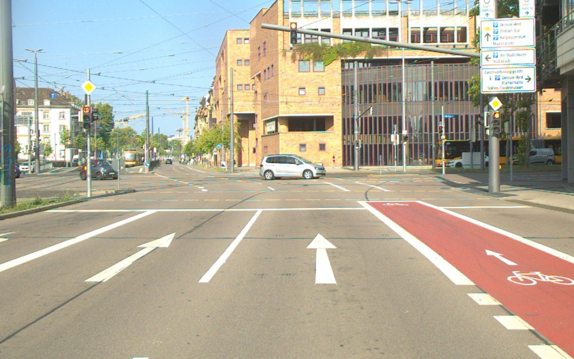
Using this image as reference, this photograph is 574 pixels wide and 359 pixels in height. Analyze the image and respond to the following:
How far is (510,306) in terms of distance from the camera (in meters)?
6.76

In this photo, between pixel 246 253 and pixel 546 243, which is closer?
pixel 246 253

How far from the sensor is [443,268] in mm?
8937

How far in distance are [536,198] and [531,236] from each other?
9605 millimetres

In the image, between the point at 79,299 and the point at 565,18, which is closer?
the point at 79,299

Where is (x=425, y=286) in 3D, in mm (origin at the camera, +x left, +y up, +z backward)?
(-1637, -1194, -7675)

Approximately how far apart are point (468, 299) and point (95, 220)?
35.5 ft

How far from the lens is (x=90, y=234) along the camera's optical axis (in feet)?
42.4

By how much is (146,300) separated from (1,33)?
1306 centimetres

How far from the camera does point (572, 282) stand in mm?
7772

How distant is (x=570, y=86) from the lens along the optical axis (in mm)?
28688

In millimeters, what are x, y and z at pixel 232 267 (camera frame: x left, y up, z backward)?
(718, -1119, -8893)

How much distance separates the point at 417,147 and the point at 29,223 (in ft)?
216

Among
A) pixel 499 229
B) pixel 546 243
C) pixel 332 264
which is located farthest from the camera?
pixel 499 229

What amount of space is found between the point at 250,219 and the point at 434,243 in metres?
5.63

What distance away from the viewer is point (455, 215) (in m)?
16.3

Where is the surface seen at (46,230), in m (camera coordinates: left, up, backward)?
(4.83, -0.98, -13.60)

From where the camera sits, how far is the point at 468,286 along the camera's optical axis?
25.4 ft

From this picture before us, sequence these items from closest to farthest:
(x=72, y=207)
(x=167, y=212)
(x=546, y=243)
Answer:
(x=546, y=243), (x=167, y=212), (x=72, y=207)

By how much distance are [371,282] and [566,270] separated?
2.76 metres

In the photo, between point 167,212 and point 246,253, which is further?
point 167,212

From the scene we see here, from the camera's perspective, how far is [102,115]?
25.1m

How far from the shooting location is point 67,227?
14.2 metres
